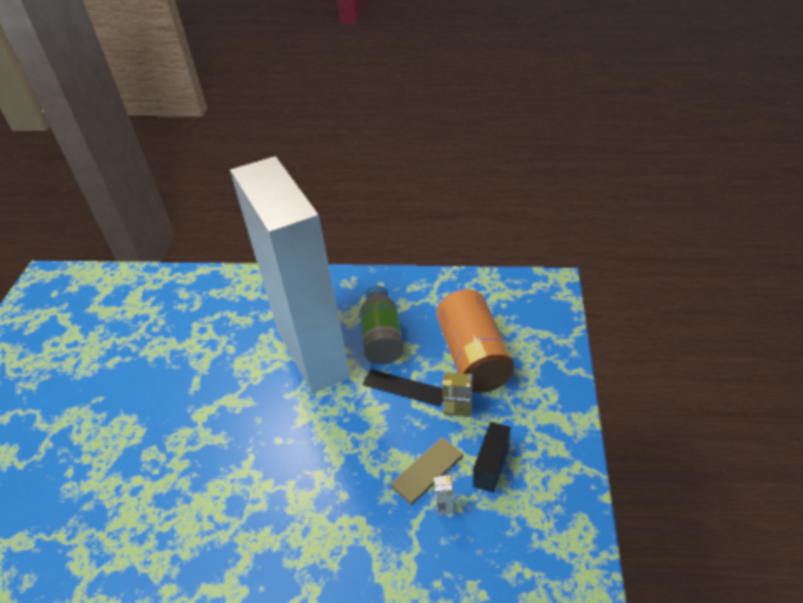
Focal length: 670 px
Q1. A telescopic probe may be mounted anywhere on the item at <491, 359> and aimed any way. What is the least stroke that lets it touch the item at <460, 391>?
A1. 0.7 cm

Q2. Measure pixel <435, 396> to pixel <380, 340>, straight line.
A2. 9.4 cm

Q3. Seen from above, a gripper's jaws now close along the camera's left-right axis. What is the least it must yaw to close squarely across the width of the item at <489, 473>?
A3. 26°

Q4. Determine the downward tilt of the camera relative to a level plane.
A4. 44°

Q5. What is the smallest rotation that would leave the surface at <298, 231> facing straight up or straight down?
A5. 89°

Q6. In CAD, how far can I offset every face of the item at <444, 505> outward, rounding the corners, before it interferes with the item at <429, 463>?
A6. 1.6 cm

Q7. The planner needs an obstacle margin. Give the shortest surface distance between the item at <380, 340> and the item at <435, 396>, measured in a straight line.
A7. 0.7 cm

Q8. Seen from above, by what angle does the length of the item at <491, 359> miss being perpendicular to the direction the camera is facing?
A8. 77°

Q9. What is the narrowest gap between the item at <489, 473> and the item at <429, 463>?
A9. 2.1 cm

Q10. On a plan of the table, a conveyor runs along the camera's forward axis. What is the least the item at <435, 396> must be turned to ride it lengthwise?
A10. 63°

